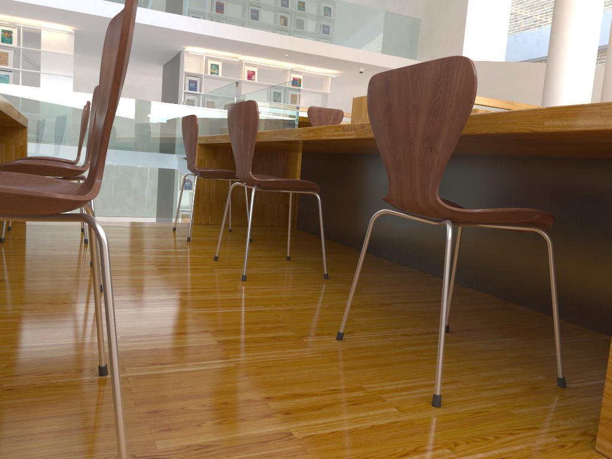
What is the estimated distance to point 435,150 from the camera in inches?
43.8

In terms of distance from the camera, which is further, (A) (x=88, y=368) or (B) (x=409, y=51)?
(B) (x=409, y=51)

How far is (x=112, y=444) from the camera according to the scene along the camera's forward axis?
83 cm

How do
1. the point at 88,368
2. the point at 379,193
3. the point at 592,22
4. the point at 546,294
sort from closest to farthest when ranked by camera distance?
the point at 88,368
the point at 546,294
the point at 379,193
the point at 592,22

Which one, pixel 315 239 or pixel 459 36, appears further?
pixel 459 36

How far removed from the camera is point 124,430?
716 millimetres

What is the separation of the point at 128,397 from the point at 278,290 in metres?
0.98

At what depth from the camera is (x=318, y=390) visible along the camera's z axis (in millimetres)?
1091

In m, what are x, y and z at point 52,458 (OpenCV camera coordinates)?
(-0.37, 0.34, 0.78)

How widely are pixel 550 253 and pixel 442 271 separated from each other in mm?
1203

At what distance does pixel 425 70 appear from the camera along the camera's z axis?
1.11m

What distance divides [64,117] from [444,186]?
2.34 m

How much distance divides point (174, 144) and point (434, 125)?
2794mm

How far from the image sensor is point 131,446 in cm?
83

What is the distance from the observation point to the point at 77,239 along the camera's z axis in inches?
106

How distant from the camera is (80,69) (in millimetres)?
12212

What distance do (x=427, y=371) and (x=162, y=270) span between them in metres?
1.24

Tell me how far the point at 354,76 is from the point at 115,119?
7877 millimetres

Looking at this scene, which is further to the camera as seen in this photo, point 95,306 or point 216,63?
point 216,63

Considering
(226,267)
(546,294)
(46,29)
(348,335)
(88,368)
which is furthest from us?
(46,29)

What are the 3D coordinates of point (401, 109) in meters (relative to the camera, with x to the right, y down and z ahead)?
(0.21, -0.27, 1.19)

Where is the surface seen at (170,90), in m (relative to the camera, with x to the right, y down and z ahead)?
(-2.65, -2.71, 10.33)

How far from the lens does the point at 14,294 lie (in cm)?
161
